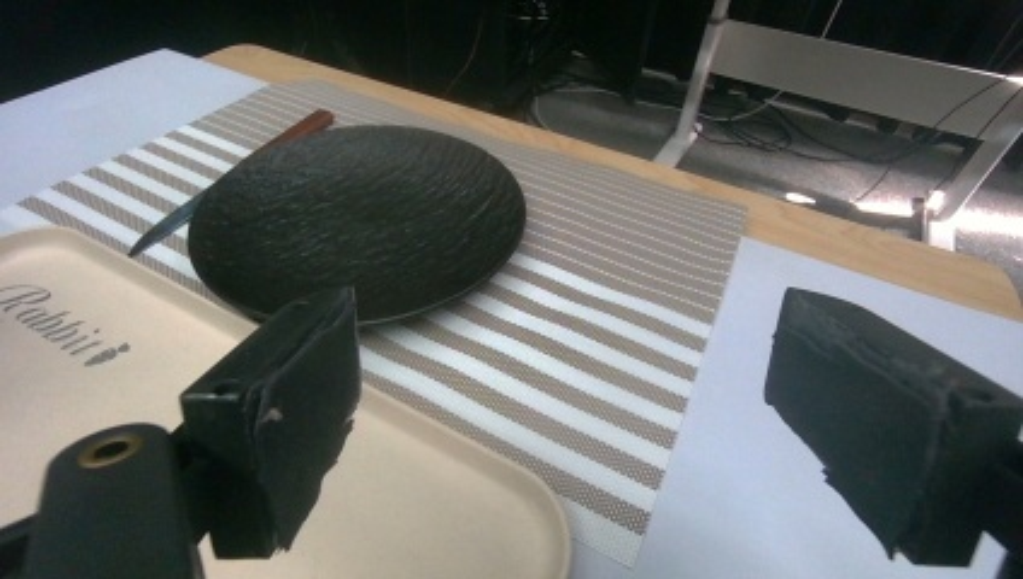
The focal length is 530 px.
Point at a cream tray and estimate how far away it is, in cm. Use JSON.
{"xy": [107, 363], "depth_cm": 26.7}
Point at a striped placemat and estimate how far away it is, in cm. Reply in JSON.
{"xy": [604, 317], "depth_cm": 30.9}
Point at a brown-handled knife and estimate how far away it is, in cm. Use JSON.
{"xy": [172, 223], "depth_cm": 35.0}
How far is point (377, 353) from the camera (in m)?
0.28
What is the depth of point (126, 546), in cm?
4.6
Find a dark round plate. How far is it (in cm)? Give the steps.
Location: (365, 223)
Endpoints: (191, 225), (522, 225)
Apparent size = 522 - 191 = 331 px
Physical size ≈ 20.2 cm
Depth = focal length × physical size / apparent size = 530 × 20.2 / 331 = 32.3 cm
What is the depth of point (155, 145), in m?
0.42
